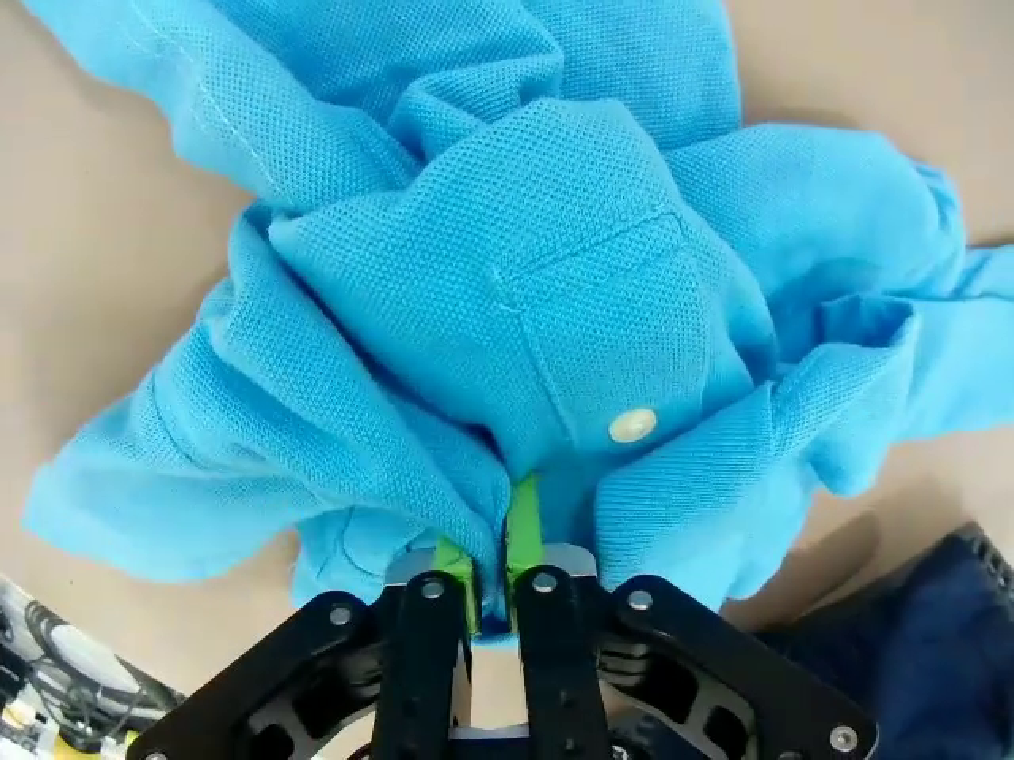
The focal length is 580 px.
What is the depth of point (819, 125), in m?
0.130
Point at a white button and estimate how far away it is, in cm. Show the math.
Location: (632, 425)
Edges: (609, 437), (655, 415)
Size in pixels = sqrt((655 - 609)**2 + (437 - 415)**2) = 51 px
True size ~ 1.2 cm
Distance = focal length * true size / size in pixels = 580 * 1.2 / 51 = 13.6 cm
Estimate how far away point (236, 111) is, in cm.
9.6
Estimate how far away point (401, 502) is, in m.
0.118
